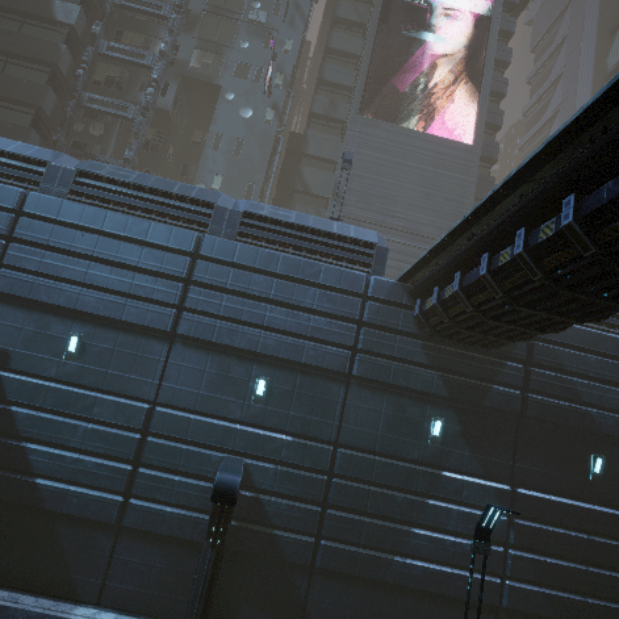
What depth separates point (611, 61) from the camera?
167 ft

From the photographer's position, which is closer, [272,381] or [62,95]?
[272,381]

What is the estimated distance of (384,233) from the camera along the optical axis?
1096 inches

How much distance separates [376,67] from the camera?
161ft

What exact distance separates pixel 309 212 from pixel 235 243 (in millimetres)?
17140

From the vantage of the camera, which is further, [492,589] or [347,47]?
[347,47]

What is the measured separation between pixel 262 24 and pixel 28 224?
86.5ft

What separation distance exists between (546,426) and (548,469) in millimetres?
1431

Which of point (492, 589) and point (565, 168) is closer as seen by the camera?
point (565, 168)

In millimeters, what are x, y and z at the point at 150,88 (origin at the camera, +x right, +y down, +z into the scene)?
(-10207, -13990, 27270)

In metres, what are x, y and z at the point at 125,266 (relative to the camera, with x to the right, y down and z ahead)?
(-6.16, -1.42, 13.82)

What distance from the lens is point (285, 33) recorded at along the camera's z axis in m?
32.4

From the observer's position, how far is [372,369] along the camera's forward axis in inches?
554

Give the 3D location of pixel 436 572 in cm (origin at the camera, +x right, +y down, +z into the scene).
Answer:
(394, 818, 1277)

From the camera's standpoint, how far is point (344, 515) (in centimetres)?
1281

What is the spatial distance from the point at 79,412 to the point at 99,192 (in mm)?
7617

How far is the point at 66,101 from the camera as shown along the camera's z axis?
26205 mm

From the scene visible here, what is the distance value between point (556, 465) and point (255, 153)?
25.2m

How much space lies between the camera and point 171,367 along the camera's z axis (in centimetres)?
1336

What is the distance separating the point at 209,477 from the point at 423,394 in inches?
297

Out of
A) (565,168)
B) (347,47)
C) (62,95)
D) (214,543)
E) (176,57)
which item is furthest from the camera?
(347,47)

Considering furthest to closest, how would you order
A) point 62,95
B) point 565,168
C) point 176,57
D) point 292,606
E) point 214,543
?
1. point 176,57
2. point 62,95
3. point 292,606
4. point 214,543
5. point 565,168

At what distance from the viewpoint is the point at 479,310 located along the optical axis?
37.4 ft
